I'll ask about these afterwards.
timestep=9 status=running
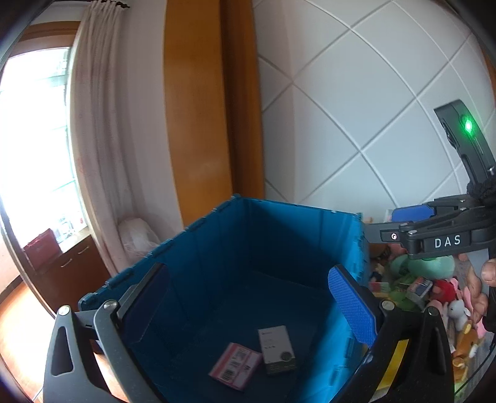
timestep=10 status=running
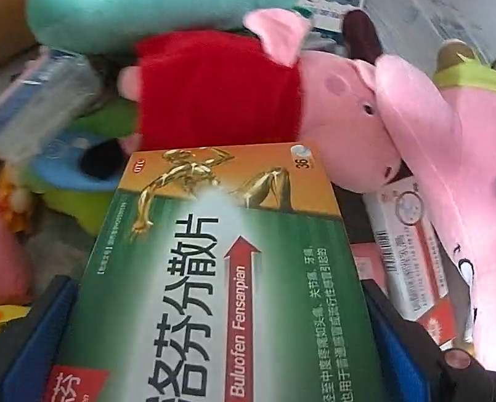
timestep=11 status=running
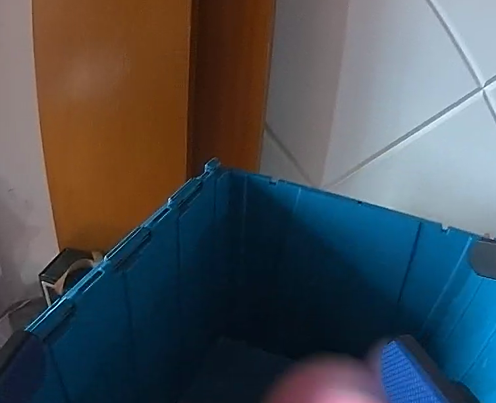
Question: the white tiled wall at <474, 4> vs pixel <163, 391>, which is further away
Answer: white tiled wall at <474, 4>

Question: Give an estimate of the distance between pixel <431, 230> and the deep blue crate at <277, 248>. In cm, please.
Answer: 21

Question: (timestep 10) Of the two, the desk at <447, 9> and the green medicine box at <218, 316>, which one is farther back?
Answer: desk

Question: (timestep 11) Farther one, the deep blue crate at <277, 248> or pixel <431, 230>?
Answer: deep blue crate at <277, 248>

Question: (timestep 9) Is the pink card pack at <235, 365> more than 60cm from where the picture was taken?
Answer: No.

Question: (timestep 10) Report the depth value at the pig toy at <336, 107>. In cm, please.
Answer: 24

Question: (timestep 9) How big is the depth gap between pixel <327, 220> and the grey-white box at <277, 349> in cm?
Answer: 13

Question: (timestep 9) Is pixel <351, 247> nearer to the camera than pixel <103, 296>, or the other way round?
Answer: pixel <103, 296>

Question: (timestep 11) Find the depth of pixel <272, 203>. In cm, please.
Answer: 54

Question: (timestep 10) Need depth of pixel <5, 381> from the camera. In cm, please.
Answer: 6

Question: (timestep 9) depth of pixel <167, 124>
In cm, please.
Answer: 76

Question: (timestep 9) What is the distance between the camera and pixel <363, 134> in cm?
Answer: 66

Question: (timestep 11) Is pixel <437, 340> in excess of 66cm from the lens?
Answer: No.

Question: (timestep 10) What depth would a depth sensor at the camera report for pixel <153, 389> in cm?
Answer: 8

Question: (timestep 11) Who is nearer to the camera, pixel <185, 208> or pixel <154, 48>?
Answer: pixel <185, 208>

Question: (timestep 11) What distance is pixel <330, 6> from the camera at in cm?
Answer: 68

